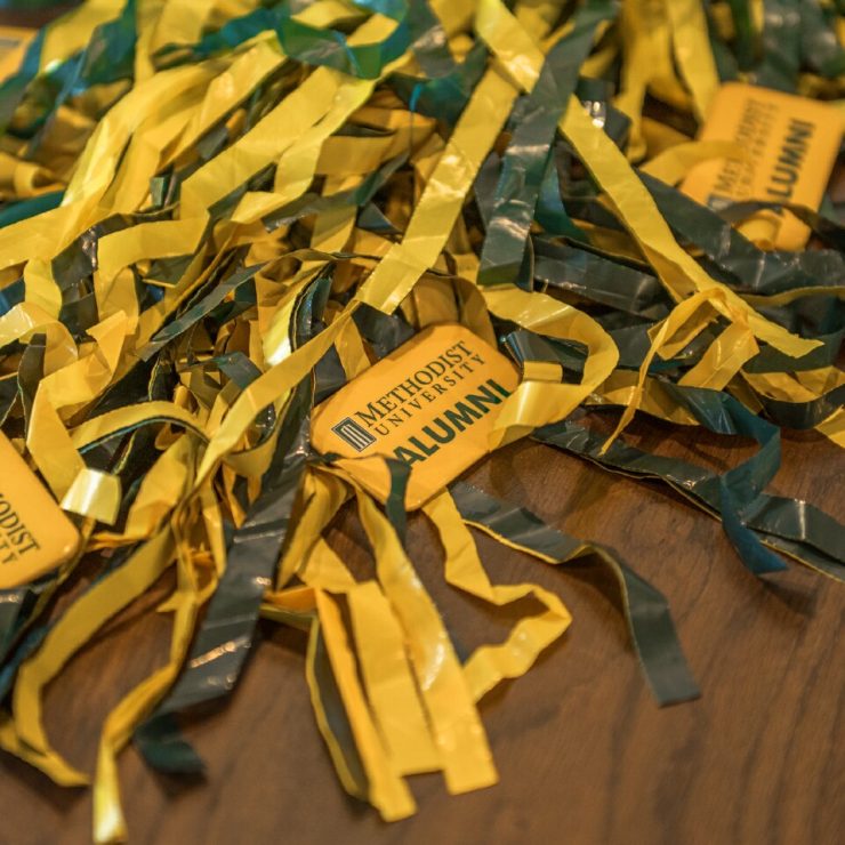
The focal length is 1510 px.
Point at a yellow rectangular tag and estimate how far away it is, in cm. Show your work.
Location: (418, 412)
Opposite edges: (338, 463), (505, 357)
Size in the image = sqrt((505 - 338)**2 + (463 - 357)**2) = 198 px
Real size ~ 7.4 cm
Depth = focal length * real size / size in the image = 1510 * 7.4 / 198 = 56.4 cm
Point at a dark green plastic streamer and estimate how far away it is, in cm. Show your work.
Location: (234, 598)
Opposite edges: (162, 770), (310, 383)
Size in the image = sqrt((310 - 162)**2 + (770 - 383)**2) = 414 px
Real size ~ 13.9 cm
Depth = focal length * real size / size in the image = 1510 * 13.9 / 414 = 50.7 cm
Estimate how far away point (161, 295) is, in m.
0.61
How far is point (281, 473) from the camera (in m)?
0.54
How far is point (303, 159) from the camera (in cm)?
62.6
